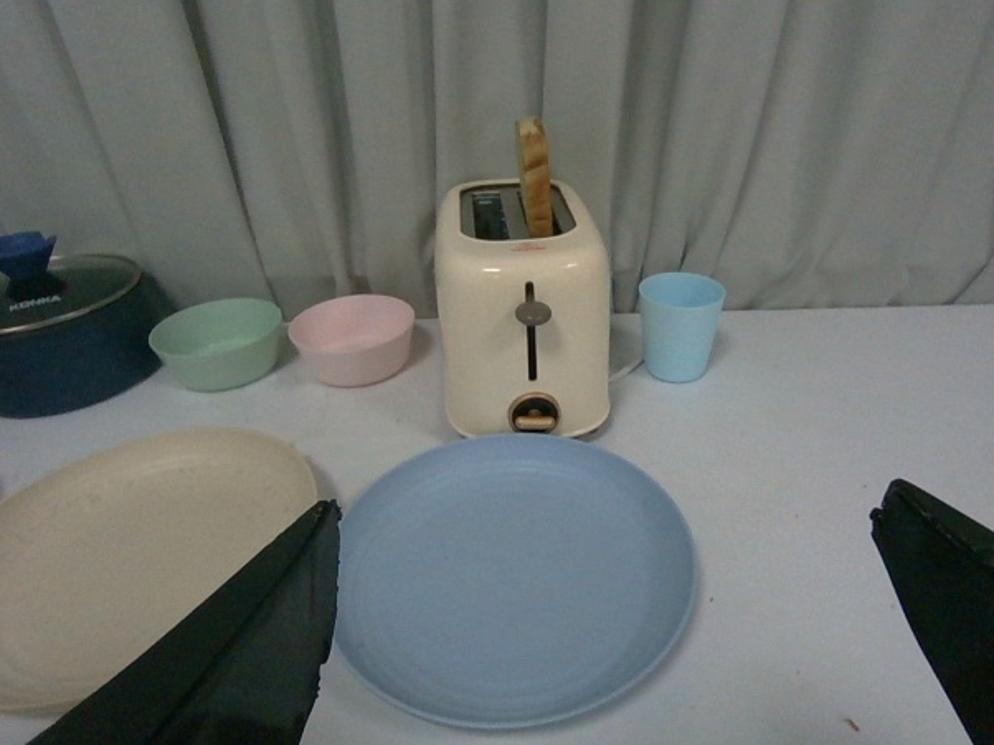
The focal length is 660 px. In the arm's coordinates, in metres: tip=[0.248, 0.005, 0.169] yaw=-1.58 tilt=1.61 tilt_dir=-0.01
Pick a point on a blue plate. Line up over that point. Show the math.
Blue plate: at (512, 572)
Where the gripper would land: below the picture
Error right in the picture ≈ -0.025 m
Error up in the picture ≈ 0.226 m
Picture right, in the arm's axes = (cos(yaw), sin(yaw)) = (cos(-1.58), sin(-1.58)) = (-0.009, -1.000)
Picture up, in the arm's axes = (-sin(yaw), cos(yaw)) = (1.000, -0.009)
Move = error right * picture right + error up * picture up = -0.025 * (-0.009, -1.000) + 0.226 * (1.000, -0.009) = (0.226, 0.023) m
New position = tip + move = (0.248, 0.005) + (0.226, 0.023) = (0.474, 0.028) m
Distance to move = sqrt(0.226^2 + 0.023^2) = 0.227 m
Lined up to begin with (within 0.02 m)? 0.227 >= 0.02, so no
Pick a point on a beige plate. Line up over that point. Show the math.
Beige plate: at (132, 547)
Where the gripper would land: below the picture
Error right in the picture ≈ -0.281 m
Error up in the picture ≈ 0.248 m
Picture right, in the arm's axes = (cos(yaw), sin(yaw)) = (cos(-1.58), sin(-1.58)) = (-0.009, -1.000)
Picture up, in the arm's axes = (-sin(yaw), cos(yaw)) = (1.000, -0.009)
Move = error right * picture right + error up * picture up = -0.281 * (-0.009, -1.000) + 0.248 * (1.000, -0.009) = (0.251, 0.279) m
New position = tip + move = (0.248, 0.005) + (0.251, 0.279) = (0.499, 0.284) m
Distance to move = sqrt(0.251^2 + 0.279^2) = 0.375 m
Lined up to begin with (within 0.02 m)? 0.375 >= 0.02, so no
